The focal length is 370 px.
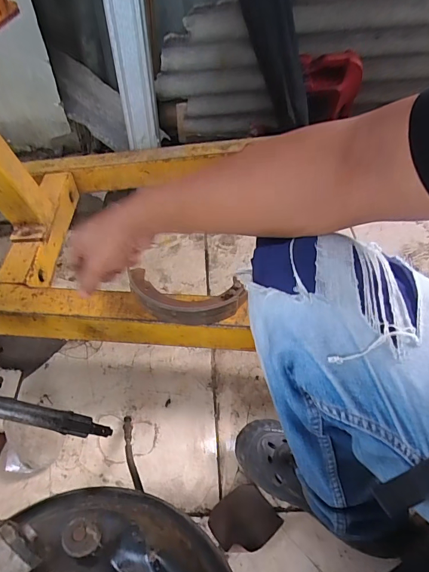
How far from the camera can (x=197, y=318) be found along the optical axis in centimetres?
61.5

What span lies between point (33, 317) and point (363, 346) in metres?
0.57

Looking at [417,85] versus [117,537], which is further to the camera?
[417,85]

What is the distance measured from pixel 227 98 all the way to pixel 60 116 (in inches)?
21.36

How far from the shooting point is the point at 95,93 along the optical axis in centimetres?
123.3

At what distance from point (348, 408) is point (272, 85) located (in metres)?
1.18

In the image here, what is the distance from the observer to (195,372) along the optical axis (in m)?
0.76

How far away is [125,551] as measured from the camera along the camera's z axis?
288mm

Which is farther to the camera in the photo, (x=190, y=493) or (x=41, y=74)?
(x=41, y=74)

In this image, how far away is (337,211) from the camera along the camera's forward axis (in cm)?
32.4

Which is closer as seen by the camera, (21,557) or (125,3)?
(21,557)

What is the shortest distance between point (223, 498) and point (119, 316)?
0.35 meters

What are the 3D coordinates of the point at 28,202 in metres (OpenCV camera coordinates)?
(-0.387, -0.167, 0.776)

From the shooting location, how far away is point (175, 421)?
2.225ft

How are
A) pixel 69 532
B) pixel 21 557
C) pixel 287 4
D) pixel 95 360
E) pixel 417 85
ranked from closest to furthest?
1. pixel 21 557
2. pixel 69 532
3. pixel 95 360
4. pixel 287 4
5. pixel 417 85

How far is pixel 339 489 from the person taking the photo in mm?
415

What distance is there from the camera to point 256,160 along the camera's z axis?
1.065ft

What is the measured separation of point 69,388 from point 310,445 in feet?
1.70

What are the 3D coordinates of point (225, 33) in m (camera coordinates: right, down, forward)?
(0.026, -0.670, 1.098)

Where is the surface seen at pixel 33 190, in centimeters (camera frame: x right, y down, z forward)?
(-38.6, -19.5, 79.7)

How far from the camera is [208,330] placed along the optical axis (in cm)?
64.1

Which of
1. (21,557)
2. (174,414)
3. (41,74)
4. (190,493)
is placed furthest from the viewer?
(41,74)

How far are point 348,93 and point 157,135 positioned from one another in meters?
0.59
